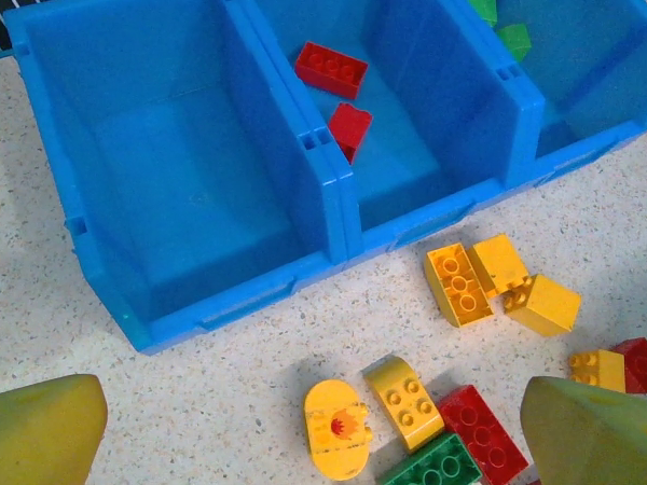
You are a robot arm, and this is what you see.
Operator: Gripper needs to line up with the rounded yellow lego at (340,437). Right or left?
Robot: Right
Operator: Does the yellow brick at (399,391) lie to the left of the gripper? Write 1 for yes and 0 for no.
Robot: 0
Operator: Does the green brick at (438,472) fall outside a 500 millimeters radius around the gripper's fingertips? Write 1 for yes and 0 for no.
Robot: 0
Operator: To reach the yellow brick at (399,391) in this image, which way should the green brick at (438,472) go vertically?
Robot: Up
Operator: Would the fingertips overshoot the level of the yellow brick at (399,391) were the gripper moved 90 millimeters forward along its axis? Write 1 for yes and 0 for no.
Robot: 0
